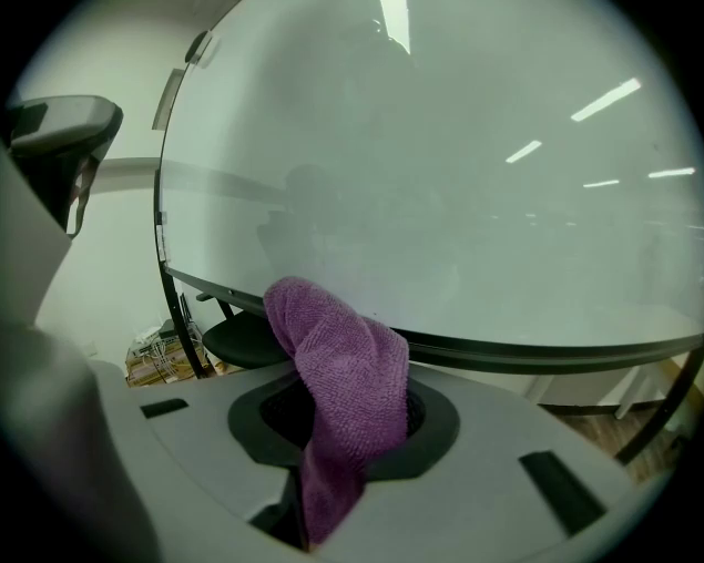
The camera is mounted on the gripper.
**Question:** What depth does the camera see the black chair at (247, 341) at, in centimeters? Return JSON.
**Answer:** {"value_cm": 67.4}

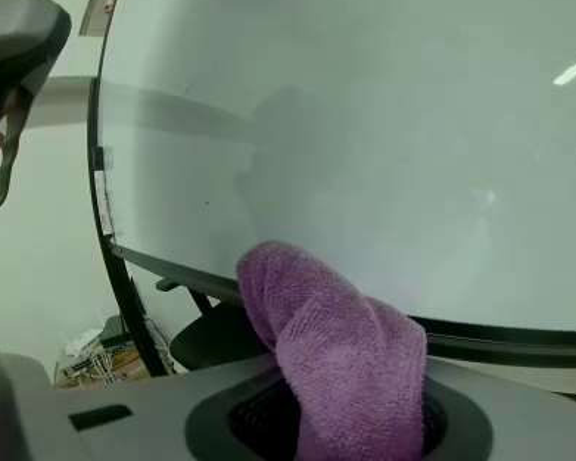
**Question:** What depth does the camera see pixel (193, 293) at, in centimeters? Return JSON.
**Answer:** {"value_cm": 85.5}

